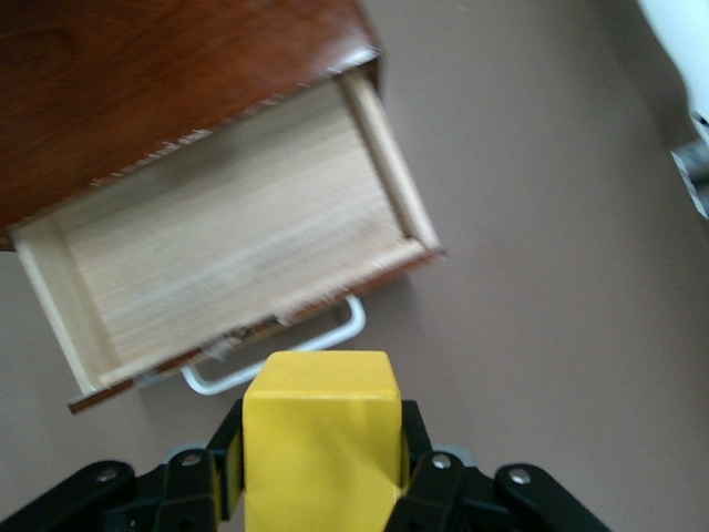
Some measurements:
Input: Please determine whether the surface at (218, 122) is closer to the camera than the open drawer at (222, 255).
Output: yes
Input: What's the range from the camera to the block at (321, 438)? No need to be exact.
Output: Roughly 13 cm.
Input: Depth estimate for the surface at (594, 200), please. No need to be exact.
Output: It's 51 cm away.
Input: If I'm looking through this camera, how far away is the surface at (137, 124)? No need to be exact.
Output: About 32 cm.
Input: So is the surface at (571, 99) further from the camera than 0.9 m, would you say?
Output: no
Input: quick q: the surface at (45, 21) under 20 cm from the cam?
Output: no
